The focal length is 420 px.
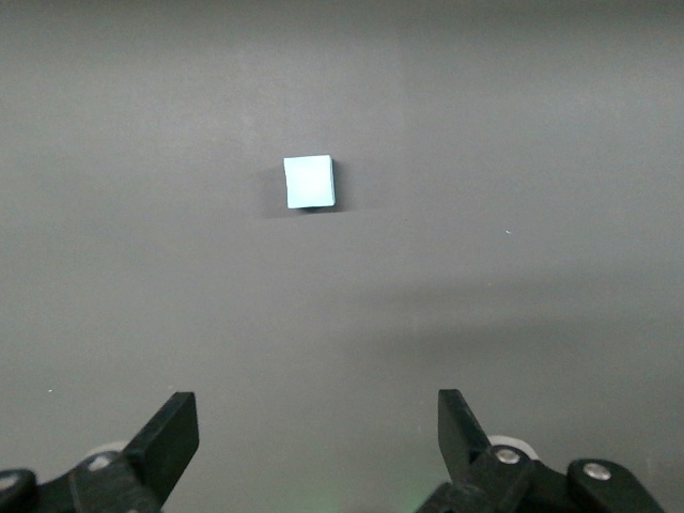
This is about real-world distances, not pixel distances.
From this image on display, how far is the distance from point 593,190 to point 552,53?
0.19 metres

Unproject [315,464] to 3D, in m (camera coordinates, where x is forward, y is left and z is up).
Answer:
(0.654, 0.047, -0.322)

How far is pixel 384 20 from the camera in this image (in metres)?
0.53

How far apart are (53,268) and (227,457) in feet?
1.27

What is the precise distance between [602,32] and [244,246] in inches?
21.85

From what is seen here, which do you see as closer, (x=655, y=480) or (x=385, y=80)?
(x=385, y=80)

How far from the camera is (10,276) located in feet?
1.98

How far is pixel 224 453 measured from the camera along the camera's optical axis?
65.3cm

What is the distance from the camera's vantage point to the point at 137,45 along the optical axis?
543 millimetres

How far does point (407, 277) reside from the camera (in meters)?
0.60

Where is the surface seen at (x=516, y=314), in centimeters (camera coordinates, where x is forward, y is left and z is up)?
(60.5, -25.1, -7.9)

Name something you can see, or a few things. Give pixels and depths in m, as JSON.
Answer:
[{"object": "blue block", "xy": [309, 182], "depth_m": 0.518}]

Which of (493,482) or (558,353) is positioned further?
(558,353)

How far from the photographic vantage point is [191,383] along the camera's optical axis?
2.069 ft

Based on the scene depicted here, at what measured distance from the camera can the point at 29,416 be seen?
0.64 metres

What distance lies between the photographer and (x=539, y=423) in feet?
2.09

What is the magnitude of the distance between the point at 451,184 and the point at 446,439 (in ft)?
1.57

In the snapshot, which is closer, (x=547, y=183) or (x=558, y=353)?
(x=547, y=183)
